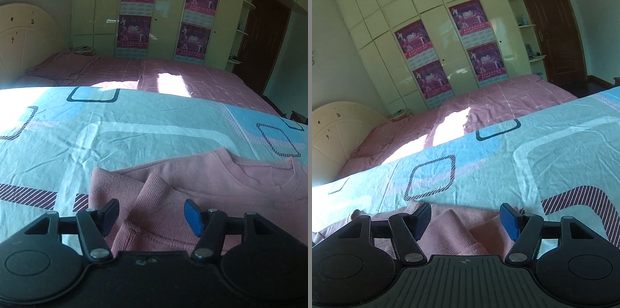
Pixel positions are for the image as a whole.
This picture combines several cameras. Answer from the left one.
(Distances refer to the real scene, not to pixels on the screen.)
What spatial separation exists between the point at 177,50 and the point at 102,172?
2.281 m

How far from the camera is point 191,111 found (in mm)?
342

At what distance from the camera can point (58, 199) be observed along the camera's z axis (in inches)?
6.73

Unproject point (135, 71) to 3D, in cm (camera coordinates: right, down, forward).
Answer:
(-14.4, -65.0, 128.5)

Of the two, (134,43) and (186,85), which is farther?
(134,43)

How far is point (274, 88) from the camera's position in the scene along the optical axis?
2.623 m

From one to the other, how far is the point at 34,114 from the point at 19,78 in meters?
1.120

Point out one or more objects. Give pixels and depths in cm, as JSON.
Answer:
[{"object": "light blue patterned bedsheet", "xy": [109, 133], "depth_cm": 26.0}, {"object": "pink checked cover", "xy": [180, 75], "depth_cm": 123.7}, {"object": "small pink ribbed sweater", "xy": [239, 189], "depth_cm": 21.1}]

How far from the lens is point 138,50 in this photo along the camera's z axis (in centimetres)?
195.9

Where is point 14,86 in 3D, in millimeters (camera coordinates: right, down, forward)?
(-933, -471, 847)

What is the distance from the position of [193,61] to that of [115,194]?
7.798 ft

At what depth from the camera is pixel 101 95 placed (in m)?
0.345

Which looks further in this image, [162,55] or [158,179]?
[162,55]

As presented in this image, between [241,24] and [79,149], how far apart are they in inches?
117.46

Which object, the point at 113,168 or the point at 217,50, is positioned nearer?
the point at 113,168

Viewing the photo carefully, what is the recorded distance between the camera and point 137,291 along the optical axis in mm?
41

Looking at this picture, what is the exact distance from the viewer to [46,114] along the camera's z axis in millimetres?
277

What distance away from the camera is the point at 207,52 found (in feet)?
6.581
